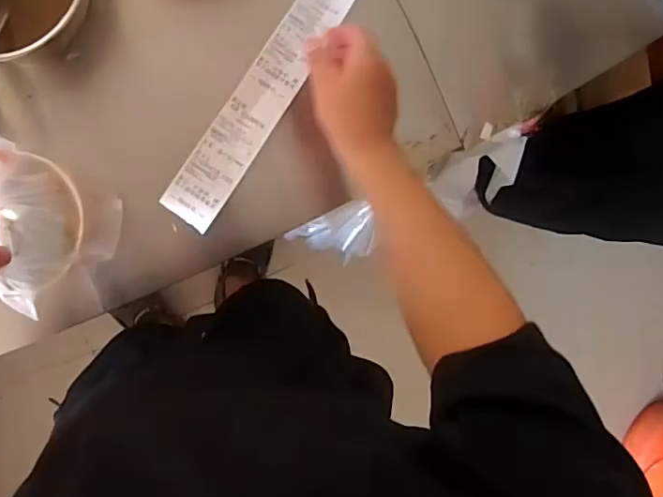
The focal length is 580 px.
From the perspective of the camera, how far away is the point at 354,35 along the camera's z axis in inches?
19.18

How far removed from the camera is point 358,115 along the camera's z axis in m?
0.47

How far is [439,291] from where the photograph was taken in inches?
16.91

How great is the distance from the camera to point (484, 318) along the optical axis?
422mm

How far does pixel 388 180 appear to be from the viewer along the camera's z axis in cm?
45.9

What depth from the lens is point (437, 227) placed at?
439 millimetres

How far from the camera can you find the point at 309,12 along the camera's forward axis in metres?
0.57

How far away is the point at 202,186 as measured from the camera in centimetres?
55.7
